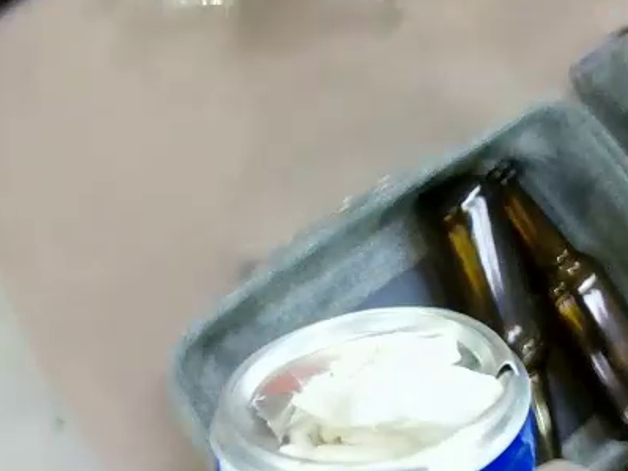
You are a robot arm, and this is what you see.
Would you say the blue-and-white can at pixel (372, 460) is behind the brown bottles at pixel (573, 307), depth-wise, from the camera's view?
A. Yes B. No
B
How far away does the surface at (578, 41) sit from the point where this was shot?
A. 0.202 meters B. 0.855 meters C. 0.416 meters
C
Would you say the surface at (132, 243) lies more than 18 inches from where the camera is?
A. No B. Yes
A
